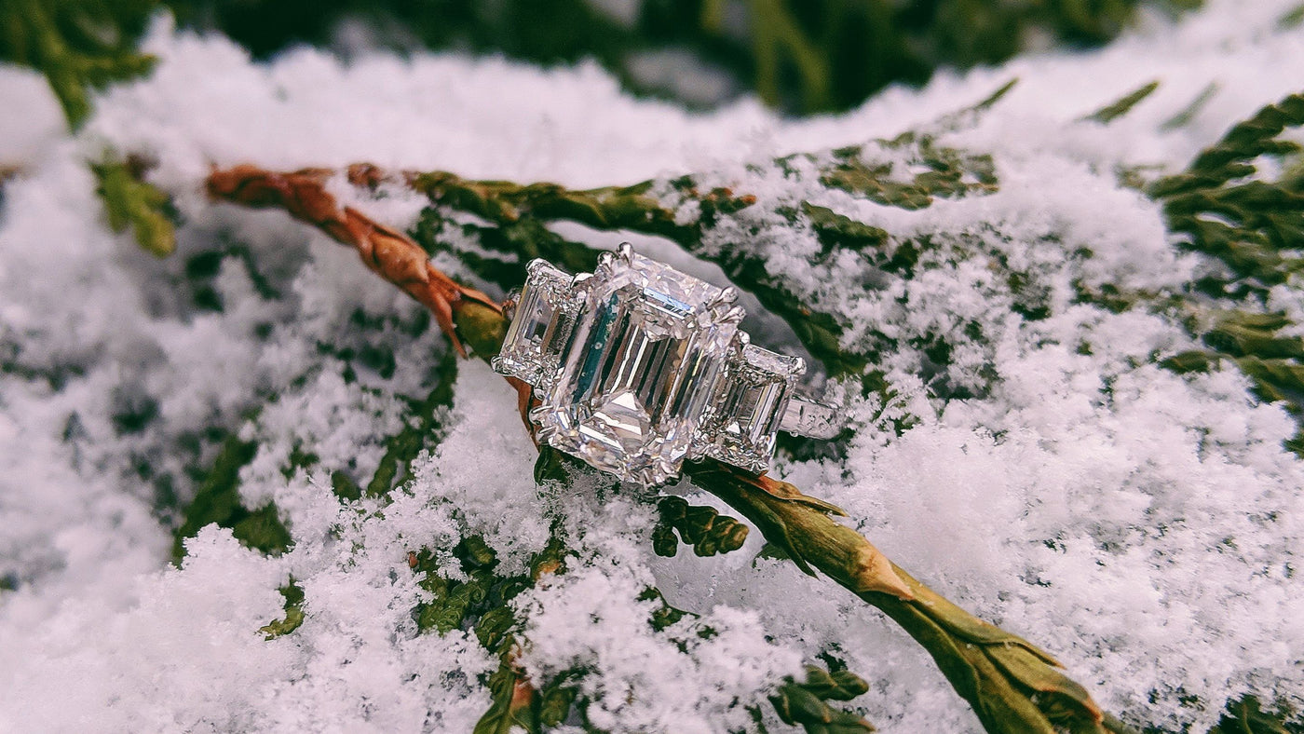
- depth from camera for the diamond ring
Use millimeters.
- 49 mm
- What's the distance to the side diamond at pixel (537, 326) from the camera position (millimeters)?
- 51 mm
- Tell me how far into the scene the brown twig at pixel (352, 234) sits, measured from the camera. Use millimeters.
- 60 mm
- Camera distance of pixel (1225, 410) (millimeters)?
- 56 mm
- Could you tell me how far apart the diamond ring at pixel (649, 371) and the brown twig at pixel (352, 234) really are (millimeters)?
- 25 mm
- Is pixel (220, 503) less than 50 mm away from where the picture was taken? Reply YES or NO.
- NO
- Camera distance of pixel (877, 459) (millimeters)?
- 55 mm
